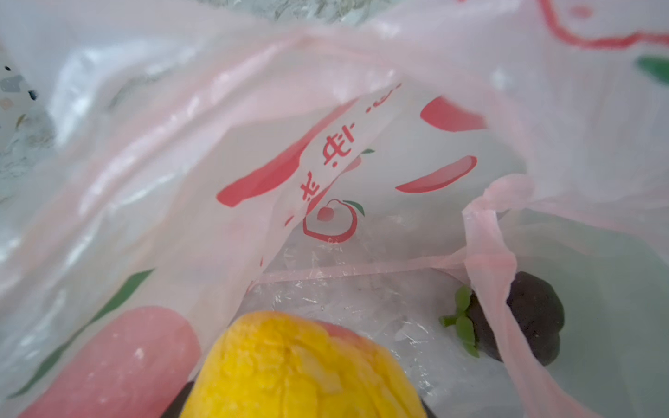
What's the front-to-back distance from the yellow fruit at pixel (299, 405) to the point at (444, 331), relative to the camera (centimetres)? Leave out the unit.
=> 20.4
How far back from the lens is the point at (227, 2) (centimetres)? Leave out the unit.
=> 46.5
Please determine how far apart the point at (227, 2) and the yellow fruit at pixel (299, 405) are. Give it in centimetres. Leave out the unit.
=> 54.6
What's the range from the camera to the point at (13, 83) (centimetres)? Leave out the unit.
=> 47.0
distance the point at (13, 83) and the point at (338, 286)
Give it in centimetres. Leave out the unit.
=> 63.4
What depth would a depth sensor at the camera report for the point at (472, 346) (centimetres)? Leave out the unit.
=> 24.9
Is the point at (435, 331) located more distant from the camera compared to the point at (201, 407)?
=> Yes
